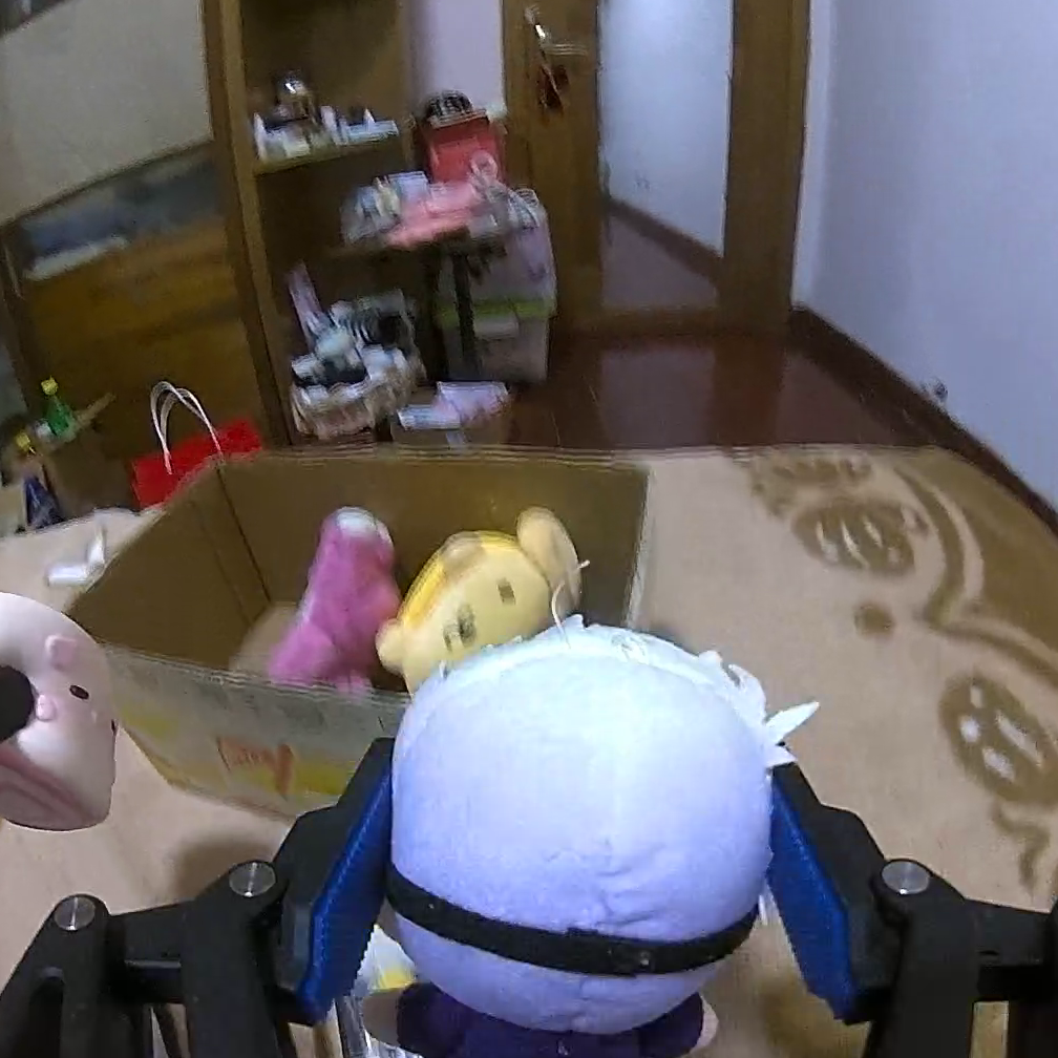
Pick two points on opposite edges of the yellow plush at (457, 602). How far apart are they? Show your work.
Physical size ~ 10.1 cm
Endpoints: (377, 641), (573, 547)
Size in the image = sqrt((573 - 377)**2 + (641 - 547)**2) = 217 px
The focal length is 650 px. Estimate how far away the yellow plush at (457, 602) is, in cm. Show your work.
Depth = focal length * physical size / size in the image = 650 * 10.1 / 217 = 30.3 cm
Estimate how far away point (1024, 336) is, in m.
1.064
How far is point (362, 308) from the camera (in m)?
1.358
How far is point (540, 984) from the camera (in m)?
0.072
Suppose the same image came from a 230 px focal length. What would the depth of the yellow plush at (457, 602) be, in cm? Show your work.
Depth = focal length * physical size / size in the image = 230 * 10.1 / 217 = 10.7 cm
